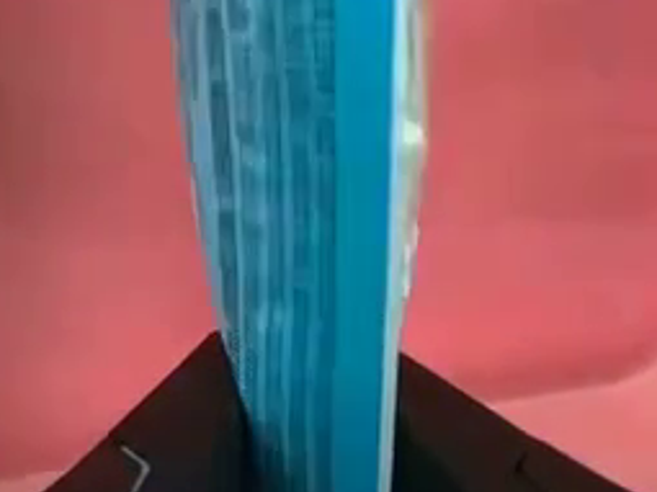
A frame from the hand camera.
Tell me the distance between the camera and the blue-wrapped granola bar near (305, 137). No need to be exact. 0.07 metres.
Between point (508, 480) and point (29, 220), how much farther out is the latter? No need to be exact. 0.08 metres.
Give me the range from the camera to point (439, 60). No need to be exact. 0.15 metres.
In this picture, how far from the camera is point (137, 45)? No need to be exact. 0.14 metres.
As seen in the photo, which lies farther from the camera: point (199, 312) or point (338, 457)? Point (199, 312).
